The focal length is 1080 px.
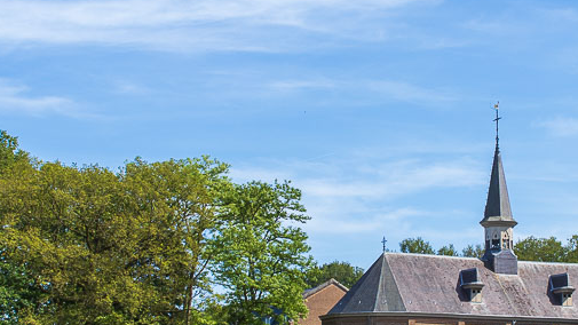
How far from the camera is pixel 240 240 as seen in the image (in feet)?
165

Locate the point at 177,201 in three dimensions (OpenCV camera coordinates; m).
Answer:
(-5.02, 1.81, 49.53)

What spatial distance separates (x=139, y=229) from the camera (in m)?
46.7

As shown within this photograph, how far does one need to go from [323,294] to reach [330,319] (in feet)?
35.0

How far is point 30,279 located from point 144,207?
578cm

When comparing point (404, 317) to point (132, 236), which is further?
point (404, 317)

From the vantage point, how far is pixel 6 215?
151 feet

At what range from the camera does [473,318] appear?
6019cm

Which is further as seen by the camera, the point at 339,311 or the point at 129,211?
the point at 339,311

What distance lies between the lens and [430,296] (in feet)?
198

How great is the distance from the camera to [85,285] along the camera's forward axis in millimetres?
46137

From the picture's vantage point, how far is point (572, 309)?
6318cm

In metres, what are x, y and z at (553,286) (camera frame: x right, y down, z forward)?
(16.05, 7.54, 64.37)

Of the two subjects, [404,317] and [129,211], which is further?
[404,317]

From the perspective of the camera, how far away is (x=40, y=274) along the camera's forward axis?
4551cm

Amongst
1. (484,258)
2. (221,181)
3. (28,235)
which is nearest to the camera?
(28,235)

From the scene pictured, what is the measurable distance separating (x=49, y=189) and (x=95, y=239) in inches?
115

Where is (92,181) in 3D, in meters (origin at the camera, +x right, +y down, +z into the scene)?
(-8.42, 0.83, 47.14)

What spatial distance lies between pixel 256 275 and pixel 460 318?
14728 millimetres

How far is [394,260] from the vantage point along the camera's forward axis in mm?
61731

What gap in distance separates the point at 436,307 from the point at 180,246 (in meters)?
17.9

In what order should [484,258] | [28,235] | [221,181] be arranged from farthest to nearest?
[484,258], [221,181], [28,235]

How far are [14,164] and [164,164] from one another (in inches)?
278
